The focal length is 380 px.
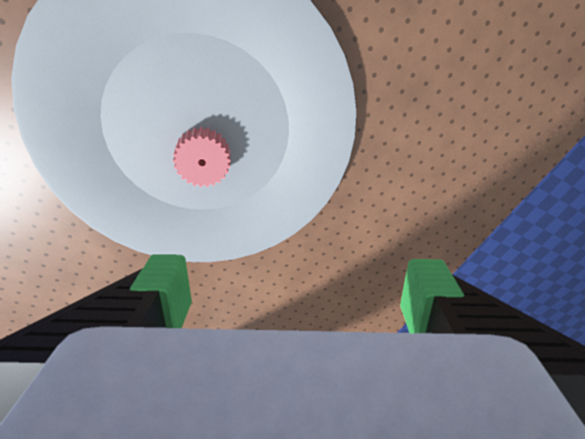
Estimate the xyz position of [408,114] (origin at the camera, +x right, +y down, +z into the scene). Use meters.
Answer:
(0.106, -0.096, 0.344)

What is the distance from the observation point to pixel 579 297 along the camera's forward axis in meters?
1.604

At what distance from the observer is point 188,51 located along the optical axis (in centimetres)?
28.5

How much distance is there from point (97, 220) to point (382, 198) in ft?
0.910

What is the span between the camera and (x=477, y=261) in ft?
4.559

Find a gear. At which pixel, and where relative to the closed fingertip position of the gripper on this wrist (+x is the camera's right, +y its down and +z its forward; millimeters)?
[202, 156], offset (-76, -72, 190)

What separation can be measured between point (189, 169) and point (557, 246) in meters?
1.536

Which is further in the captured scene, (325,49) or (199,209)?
(199,209)

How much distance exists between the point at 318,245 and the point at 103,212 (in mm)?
216

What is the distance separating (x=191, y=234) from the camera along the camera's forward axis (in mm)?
371

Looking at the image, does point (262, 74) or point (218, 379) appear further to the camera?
point (262, 74)

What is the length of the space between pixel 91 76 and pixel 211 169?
11.1cm

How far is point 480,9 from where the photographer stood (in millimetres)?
301

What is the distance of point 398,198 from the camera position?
39.4cm

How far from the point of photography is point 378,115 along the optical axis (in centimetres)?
34.0

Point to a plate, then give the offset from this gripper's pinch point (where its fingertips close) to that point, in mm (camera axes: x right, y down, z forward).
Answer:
(169, 82), offset (-98, -128, 174)

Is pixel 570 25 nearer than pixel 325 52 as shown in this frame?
No

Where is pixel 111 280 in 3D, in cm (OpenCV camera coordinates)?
(-19.3, 6.5, 40.3)

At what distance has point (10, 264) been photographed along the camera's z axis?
0.374 meters
